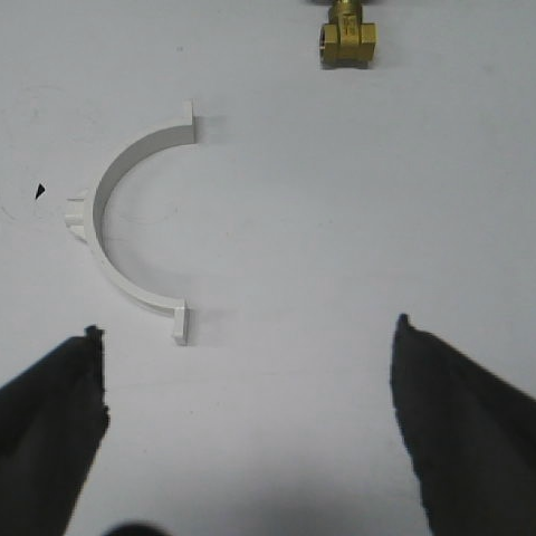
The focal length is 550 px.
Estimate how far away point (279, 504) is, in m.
0.273
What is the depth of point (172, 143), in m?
0.354
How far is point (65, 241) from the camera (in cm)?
32.8
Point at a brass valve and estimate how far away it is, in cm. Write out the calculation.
Pixel: (347, 38)
Edge pixels: (321, 34), (376, 34)
Apparent size = 376 - 321 = 55 px
Physical size ~ 3.7 cm
Depth = focal length * physical size / apparent size = 550 * 3.7 / 55 = 37.0 cm
